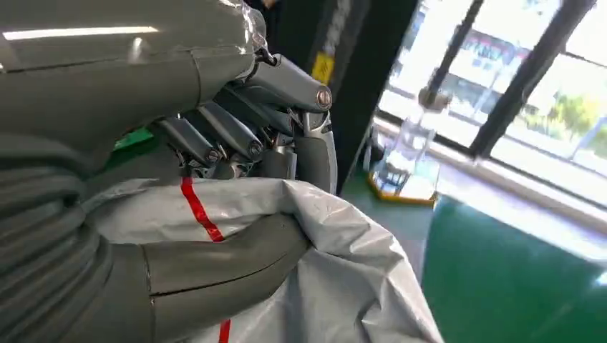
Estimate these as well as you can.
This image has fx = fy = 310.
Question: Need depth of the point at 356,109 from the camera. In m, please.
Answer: Approximately 0.344 metres

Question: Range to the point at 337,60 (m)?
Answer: Approximately 0.338 metres

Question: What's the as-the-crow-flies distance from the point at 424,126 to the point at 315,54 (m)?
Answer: Approximately 0.260 metres

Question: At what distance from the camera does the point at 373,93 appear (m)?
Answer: Approximately 0.331 metres

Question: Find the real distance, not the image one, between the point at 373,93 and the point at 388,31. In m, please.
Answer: Approximately 0.063 metres

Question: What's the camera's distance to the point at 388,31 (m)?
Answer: Approximately 0.310 metres

